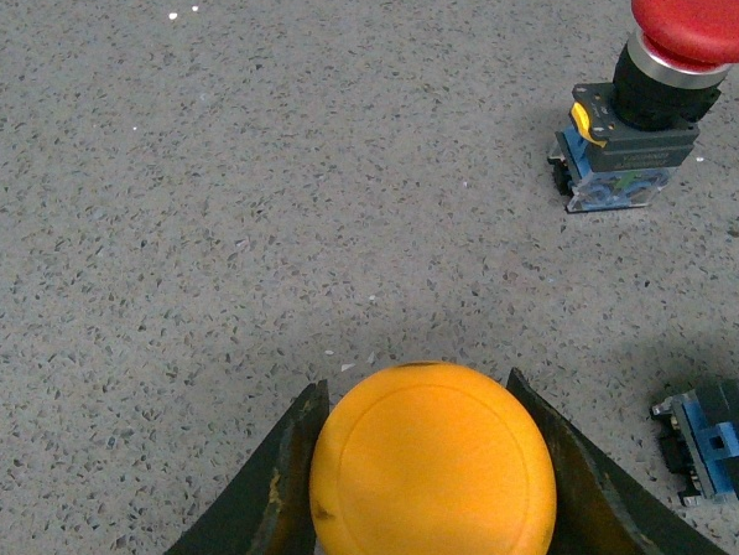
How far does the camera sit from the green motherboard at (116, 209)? I don't see the green motherboard anywhere in the frame.
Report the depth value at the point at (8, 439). Approx. 14.6 cm
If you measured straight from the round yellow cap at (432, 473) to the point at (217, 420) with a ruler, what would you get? Approx. 9.7 cm
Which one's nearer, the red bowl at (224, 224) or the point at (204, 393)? There isn't a red bowl in this view.
